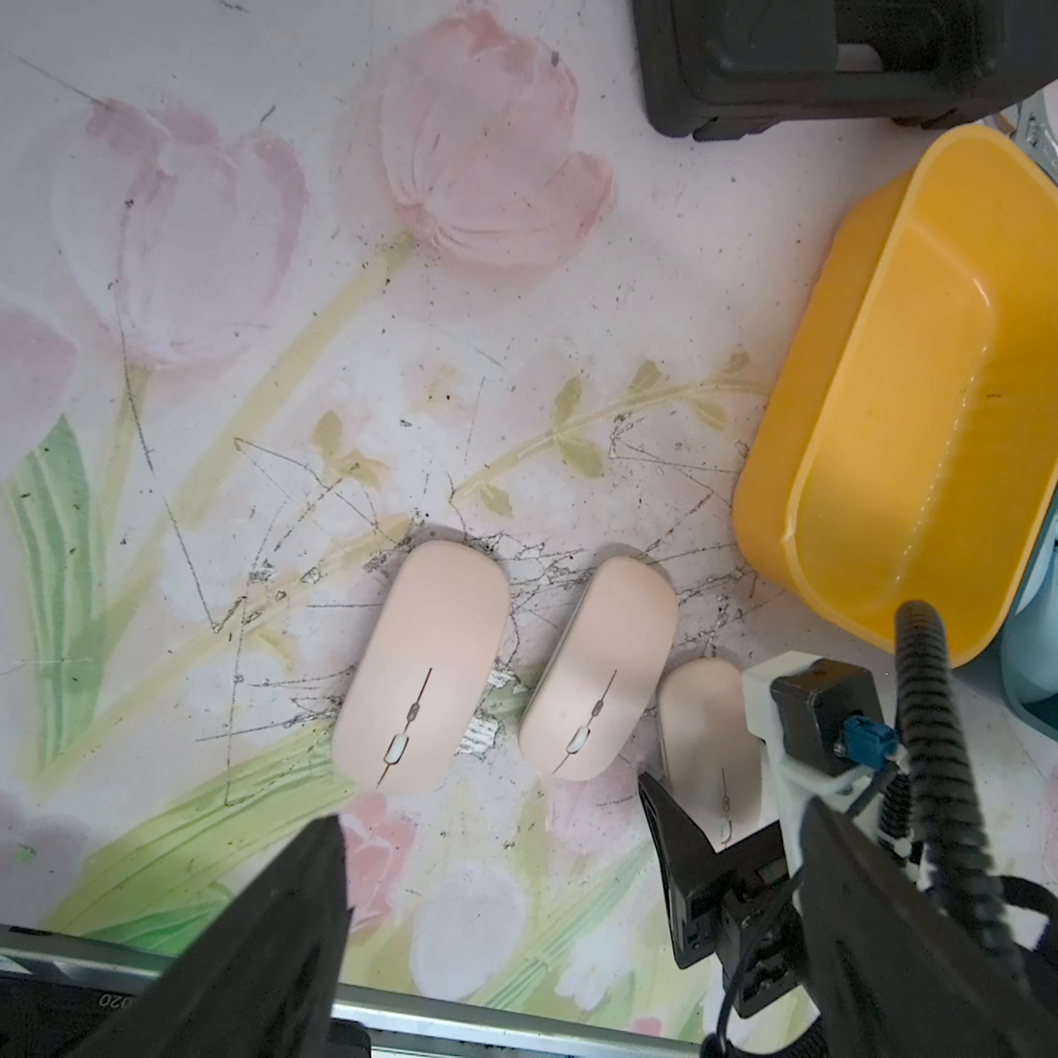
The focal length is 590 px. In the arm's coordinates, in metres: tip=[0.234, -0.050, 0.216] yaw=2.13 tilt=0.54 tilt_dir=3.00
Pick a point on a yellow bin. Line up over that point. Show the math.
Yellow bin: pixel (950, 339)
Spot straight below the gripper: (433, 611)
Error right in the image: about 0.326 m
Error up in the image: about 0.135 m
Image right, in the arm's axes = (cos(yaw), sin(yaw)) = (cos(2.13), sin(2.13)) = (-0.531, 0.848)
Image up, in the arm's axes = (-sin(yaw), cos(yaw)) = (-0.848, -0.531)
Move = error right * image right + error up * image up = 0.326 * (-0.531, 0.848) + 0.135 * (-0.848, -0.531) = (-0.288, 0.205) m
Target = tip + move = (0.234, -0.050) + (-0.288, 0.205) = (-0.054, 0.155) m
Length of the move = sqrt((-0.288)^2 + 0.205^2) = 0.354 m
Lined up before the move (within 0.02 m)? 0.354 >= 0.02, so no
